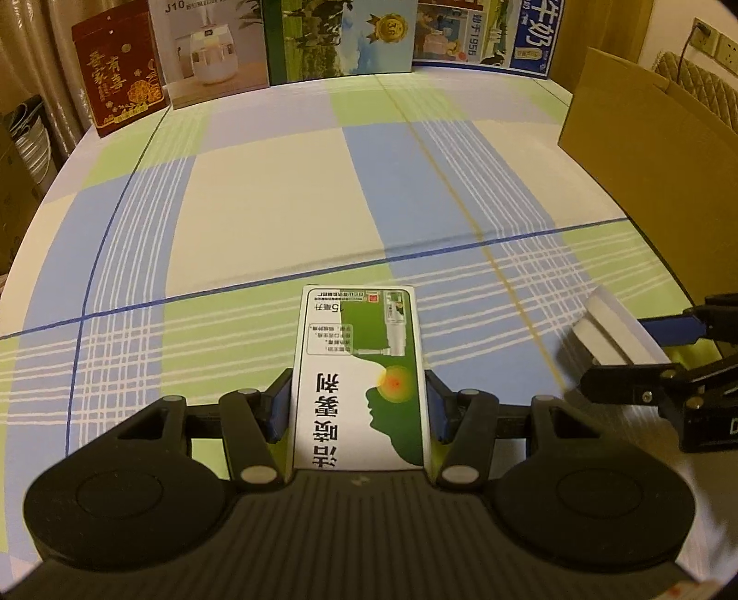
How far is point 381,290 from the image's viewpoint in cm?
16.2

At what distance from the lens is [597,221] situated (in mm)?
248

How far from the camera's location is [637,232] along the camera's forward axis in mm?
244

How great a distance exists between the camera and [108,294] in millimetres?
193

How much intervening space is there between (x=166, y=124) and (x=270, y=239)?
26.3cm

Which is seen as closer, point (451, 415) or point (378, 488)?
point (378, 488)

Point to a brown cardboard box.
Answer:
[646, 138]

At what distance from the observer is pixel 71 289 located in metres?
0.195

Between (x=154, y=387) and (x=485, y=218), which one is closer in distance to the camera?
(x=154, y=387)

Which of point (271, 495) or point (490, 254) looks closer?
point (271, 495)

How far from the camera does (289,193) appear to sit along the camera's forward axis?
0.821 feet

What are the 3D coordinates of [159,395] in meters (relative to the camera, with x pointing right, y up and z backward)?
(-0.108, -0.055, -0.158)

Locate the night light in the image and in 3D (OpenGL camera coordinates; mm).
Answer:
(608, 333), at (116, -19, -131)

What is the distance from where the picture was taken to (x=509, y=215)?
244 millimetres

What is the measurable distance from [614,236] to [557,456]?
26.7 cm

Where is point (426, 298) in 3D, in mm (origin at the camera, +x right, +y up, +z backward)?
(39, -3, -198)

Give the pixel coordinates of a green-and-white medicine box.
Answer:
[362,374]

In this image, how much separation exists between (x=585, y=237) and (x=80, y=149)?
0.580m

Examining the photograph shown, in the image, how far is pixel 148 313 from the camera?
187 millimetres

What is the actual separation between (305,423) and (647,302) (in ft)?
0.849
